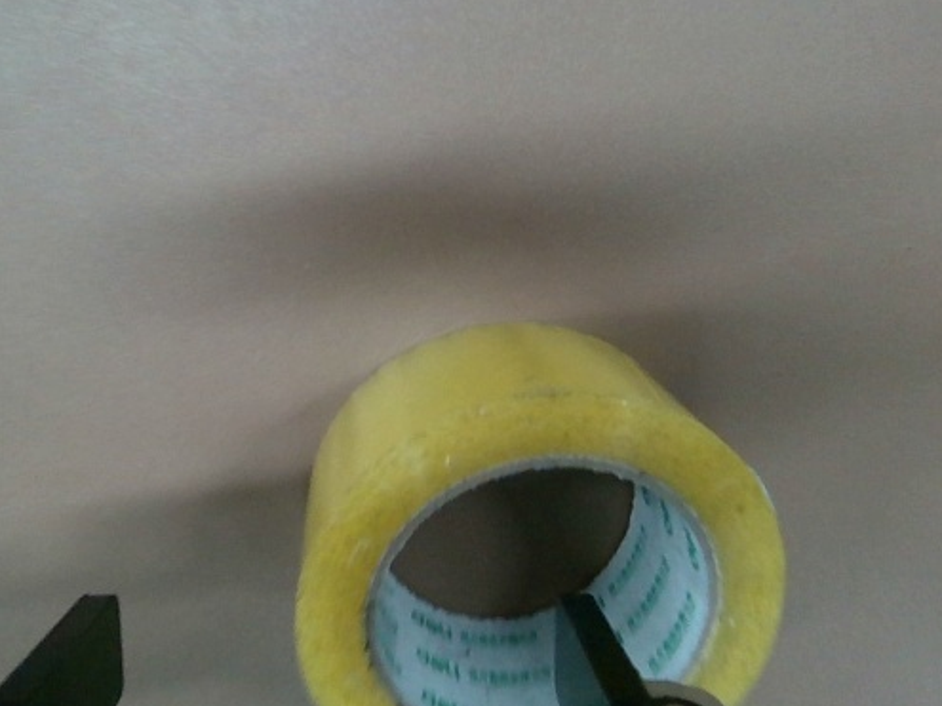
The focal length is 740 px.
Would the hand remain short of the tape at (432, 686) following a 40 mm forward move along its axis? Return a boolean. Answer: false
For this frame, decide whether the end effector is aligned with the tape at (432, 686) to within 19 mm. Return a boolean. Answer: false
